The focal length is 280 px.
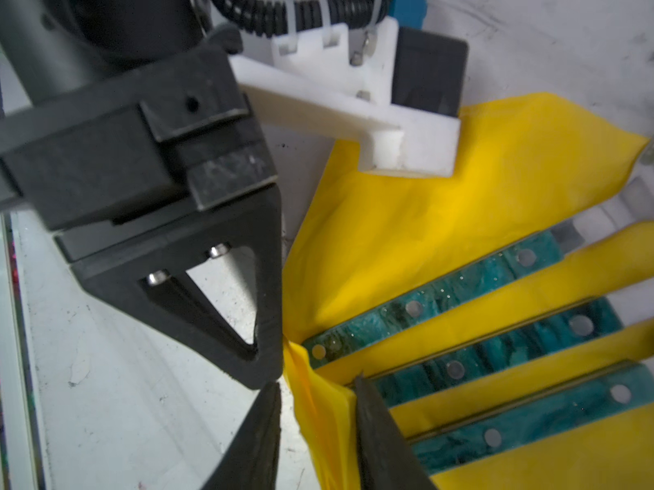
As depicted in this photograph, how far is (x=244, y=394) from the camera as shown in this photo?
0.464ft

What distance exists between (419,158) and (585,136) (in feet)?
0.257

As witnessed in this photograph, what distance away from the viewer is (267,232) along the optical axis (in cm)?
8.9

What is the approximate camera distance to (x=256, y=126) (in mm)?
62

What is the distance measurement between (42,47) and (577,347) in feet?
0.618

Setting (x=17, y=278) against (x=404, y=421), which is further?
(x=17, y=278)

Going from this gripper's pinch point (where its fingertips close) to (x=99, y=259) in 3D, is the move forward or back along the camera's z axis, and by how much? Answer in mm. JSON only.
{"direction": "back", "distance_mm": 20}

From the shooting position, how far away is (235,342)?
0.113m

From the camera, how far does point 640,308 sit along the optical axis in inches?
4.17

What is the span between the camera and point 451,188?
12.7 centimetres

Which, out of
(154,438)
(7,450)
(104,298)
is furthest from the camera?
(7,450)

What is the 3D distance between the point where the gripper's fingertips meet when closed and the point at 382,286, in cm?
5.5

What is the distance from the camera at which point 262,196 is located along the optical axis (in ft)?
0.270

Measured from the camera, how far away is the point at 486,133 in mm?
127

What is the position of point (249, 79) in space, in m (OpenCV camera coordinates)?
(-0.022, -0.045, 0.077)

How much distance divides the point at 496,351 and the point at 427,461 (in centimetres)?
4.9

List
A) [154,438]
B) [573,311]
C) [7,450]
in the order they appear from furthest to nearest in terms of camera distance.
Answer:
[7,450]
[154,438]
[573,311]

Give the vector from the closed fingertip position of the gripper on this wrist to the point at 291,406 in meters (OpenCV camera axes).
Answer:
(-0.012, 0.026, 0.040)

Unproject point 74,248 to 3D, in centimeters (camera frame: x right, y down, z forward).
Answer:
(-7.1, 0.1, 7.4)

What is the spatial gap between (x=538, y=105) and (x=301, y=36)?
0.105 meters

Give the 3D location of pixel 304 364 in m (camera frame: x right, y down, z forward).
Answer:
(-0.009, 0.045, 0.111)

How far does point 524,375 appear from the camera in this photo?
11.2cm

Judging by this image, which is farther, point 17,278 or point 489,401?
point 17,278

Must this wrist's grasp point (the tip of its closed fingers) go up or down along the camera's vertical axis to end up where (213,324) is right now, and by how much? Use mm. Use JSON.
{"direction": "up", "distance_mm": 18}

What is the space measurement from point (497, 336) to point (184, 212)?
12.1cm

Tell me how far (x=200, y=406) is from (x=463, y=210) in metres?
0.160
